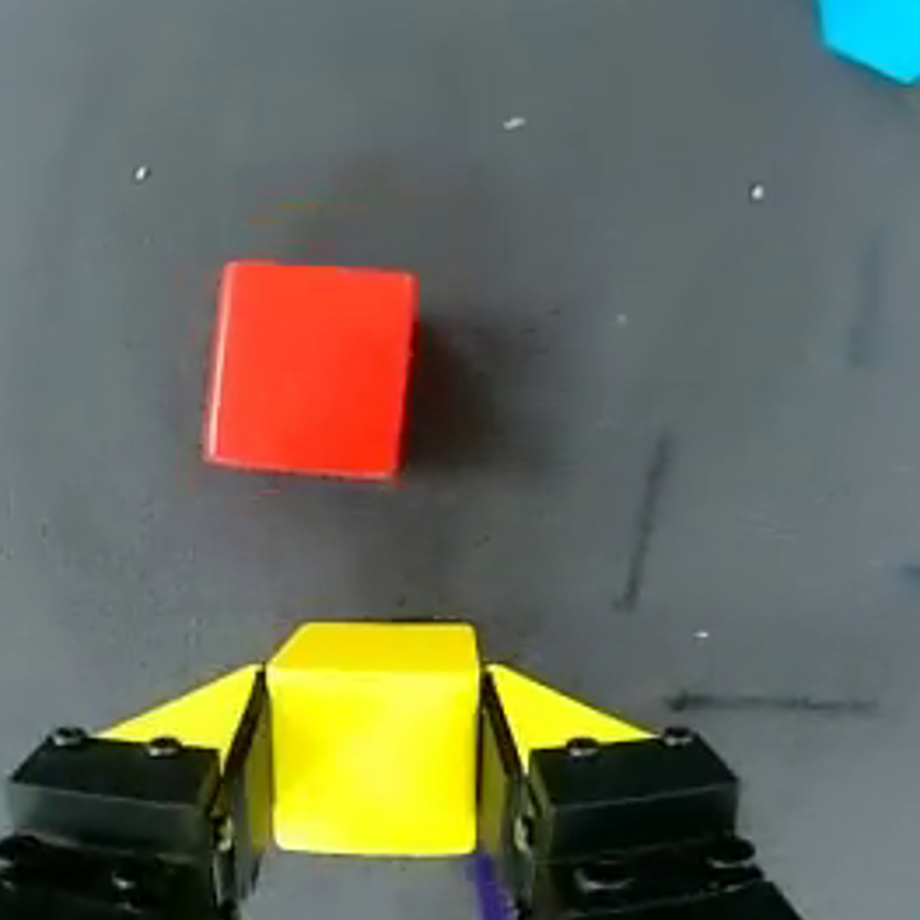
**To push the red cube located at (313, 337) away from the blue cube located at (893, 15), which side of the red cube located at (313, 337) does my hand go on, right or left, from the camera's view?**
Right

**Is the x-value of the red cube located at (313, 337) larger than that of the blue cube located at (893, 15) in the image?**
No

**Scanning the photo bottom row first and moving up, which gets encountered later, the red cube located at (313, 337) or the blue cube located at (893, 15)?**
The blue cube

